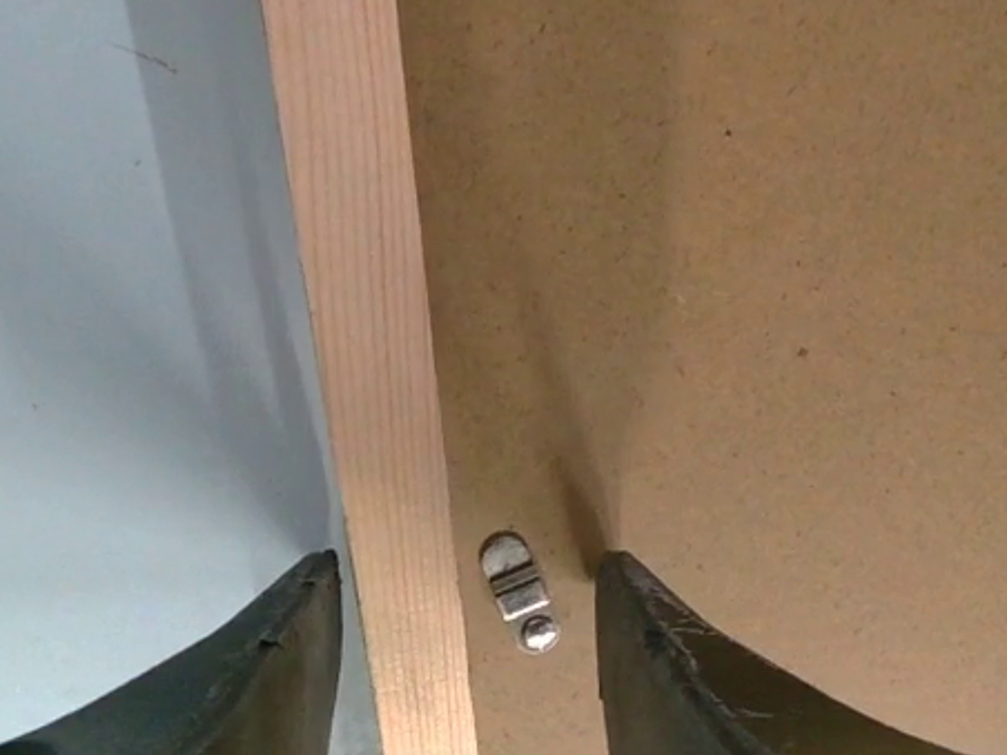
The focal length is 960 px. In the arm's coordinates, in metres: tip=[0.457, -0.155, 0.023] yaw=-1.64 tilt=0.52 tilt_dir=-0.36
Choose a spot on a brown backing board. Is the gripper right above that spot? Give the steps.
Brown backing board: at (916, 206)
Spot straight below the gripper: (464, 580)
Offset right in the picture ≈ 0.071 m
Offset up in the picture ≈ 0.055 m
Picture right, in the arm's axes = (cos(yaw), sin(yaw)) = (cos(-1.64), sin(-1.64)) = (-0.069, -0.998)
Picture up, in the arm's axes = (-sin(yaw), cos(yaw)) = (0.998, -0.069)
Move = offset right × picture right + offset up × picture up = 0.071 × (-0.069, -0.998) + 0.055 × (0.998, -0.069) = (0.050, -0.075) m
Target = tip + move = (0.457, -0.155) + (0.050, -0.075) = (0.507, -0.230) m
Length of the move = √(0.050² + (-0.075)²) = 0.090 m
Lined up (within 0.02 m)? 0.090 ≥ 0.02, so no
